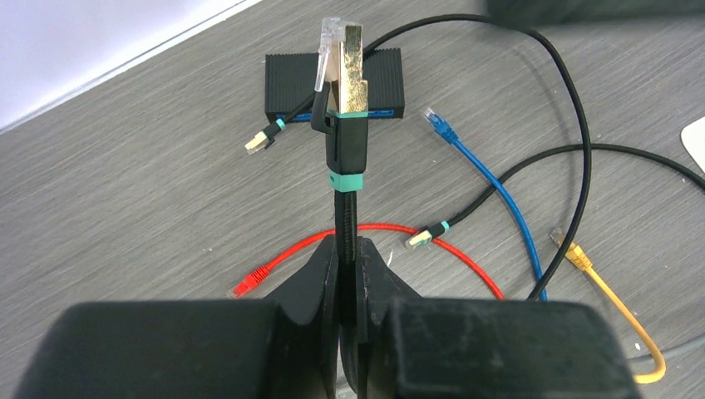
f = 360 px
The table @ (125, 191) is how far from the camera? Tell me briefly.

About 368 millimeters.

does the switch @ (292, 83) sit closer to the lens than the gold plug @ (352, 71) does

No.

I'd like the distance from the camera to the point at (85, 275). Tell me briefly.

352 millimeters or so.

